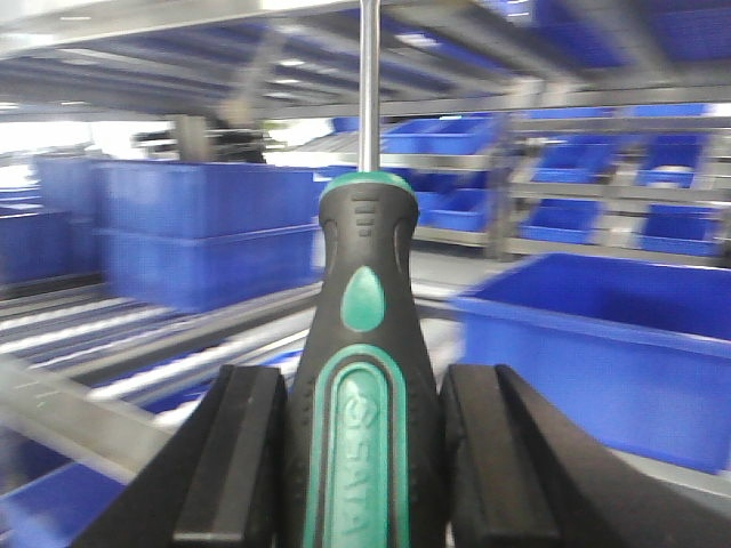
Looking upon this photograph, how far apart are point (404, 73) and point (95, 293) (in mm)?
957

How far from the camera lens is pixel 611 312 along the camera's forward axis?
3.416ft

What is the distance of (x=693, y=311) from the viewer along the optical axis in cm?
97.6

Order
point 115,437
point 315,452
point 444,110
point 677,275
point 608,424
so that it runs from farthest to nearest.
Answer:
point 444,110, point 677,275, point 115,437, point 608,424, point 315,452

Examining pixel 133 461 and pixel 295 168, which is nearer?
pixel 133 461

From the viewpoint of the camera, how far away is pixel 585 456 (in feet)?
0.265

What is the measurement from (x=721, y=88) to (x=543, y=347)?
72.4cm

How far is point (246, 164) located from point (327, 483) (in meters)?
1.134

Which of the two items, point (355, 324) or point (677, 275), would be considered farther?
point (677, 275)

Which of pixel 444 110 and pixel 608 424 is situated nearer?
pixel 608 424

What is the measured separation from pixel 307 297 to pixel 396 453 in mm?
1294

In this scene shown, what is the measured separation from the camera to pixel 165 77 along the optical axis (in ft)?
3.243

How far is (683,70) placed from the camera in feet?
3.433

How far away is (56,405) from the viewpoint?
803 millimetres

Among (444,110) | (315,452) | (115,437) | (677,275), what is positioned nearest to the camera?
(315,452)

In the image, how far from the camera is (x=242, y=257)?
1.351 metres

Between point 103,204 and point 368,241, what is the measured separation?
1430 millimetres

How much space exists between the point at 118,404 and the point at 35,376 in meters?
0.173

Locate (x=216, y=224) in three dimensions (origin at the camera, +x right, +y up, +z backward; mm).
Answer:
(-332, 68, -1268)

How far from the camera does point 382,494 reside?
0.089 metres

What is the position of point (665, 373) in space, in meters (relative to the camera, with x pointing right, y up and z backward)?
(0.321, -0.128, -0.611)

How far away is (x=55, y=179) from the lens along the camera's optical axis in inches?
58.06

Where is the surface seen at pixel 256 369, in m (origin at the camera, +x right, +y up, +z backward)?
(-0.022, -0.023, -0.114)
